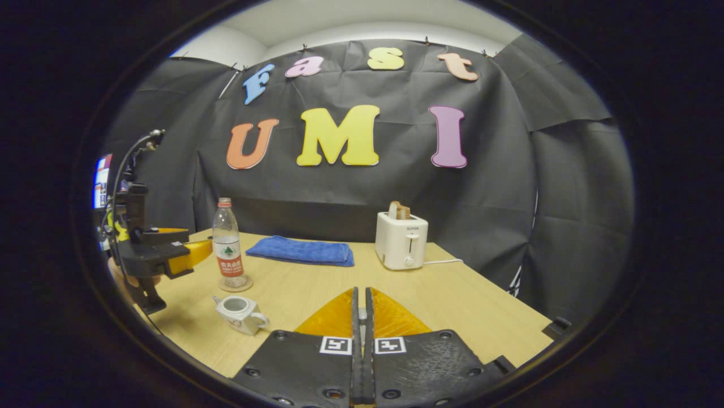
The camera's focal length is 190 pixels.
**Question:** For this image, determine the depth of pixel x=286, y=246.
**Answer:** 613 millimetres.

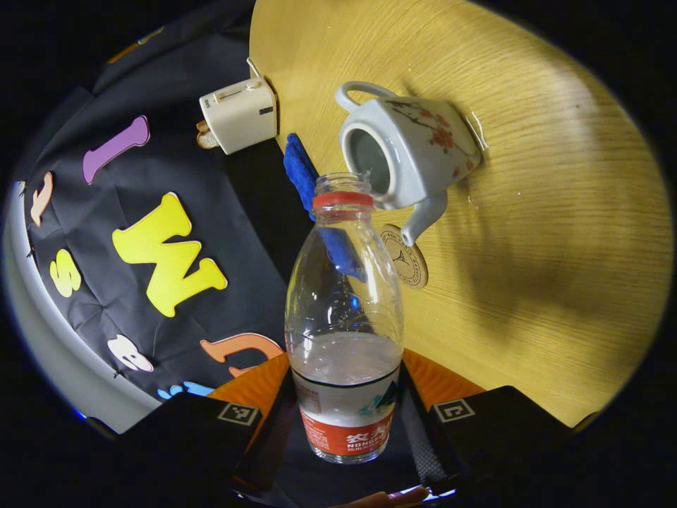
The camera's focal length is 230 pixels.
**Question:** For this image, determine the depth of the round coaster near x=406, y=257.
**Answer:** 269 millimetres.

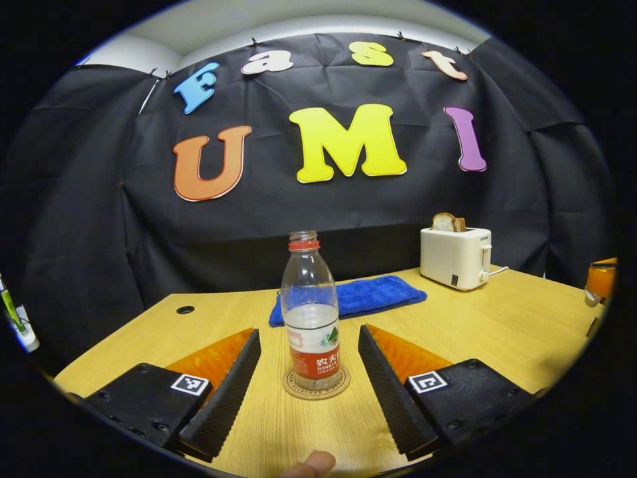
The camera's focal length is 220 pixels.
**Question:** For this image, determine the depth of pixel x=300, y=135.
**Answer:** 592 millimetres.

